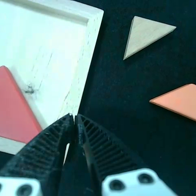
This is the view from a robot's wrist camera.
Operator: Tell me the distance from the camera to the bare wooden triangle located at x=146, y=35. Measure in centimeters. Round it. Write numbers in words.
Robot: Fifteen centimetres.
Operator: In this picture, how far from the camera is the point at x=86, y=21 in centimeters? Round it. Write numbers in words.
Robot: Fifteen centimetres.
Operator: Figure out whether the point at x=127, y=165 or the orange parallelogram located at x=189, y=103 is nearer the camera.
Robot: The point at x=127, y=165.
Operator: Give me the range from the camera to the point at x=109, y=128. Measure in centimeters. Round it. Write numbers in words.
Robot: Fifteen centimetres.
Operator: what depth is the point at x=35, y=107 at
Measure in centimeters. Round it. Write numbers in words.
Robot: Fifteen centimetres.
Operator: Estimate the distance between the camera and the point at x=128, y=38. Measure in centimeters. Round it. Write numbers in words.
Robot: Fifteen centimetres.
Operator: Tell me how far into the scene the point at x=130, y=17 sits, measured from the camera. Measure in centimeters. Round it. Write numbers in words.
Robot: Sixteen centimetres.
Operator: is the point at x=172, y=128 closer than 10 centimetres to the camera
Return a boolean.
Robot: False
